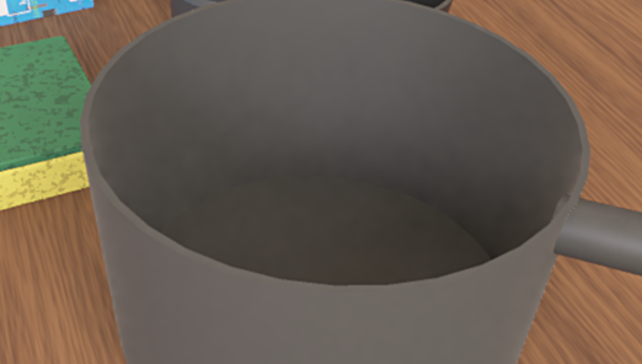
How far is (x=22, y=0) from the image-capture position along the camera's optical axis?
597mm

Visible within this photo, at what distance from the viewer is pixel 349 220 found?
0.458 meters

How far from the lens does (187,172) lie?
445 millimetres

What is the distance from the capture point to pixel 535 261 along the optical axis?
29.8cm

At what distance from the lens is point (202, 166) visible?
451 millimetres

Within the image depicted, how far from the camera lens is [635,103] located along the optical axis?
0.569 metres

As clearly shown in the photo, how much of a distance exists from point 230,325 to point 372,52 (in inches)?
7.67

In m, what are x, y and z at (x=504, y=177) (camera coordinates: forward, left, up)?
(0.416, -0.089, 0.002)

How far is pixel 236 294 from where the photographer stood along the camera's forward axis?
276mm

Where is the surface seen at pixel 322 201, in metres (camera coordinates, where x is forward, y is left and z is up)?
(0.470, -0.001, -0.011)

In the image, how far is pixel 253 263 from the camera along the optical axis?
0.429 meters

